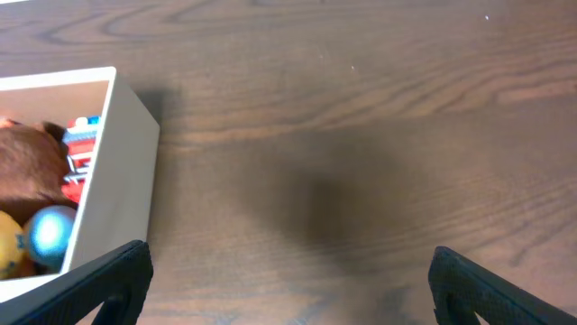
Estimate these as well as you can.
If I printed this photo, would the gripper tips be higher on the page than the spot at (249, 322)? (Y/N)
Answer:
Y.
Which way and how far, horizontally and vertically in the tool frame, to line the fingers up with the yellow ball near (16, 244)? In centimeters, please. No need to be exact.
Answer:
The in-plane displacement from the gripper axis to the yellow ball near (16, 244) amounts to 22 centimeters left and 9 centimeters down.
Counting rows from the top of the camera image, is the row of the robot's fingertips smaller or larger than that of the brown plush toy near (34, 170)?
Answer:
The row number is larger for the robot's fingertips.
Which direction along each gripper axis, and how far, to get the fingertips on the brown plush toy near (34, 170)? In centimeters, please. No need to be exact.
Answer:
It's 23 centimeters left, 5 centimeters down and 16 centimeters forward in the gripper's frame.
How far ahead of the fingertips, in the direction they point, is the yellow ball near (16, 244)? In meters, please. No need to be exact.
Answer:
About 0.11 meters.
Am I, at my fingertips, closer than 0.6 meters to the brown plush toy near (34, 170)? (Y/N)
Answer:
Y
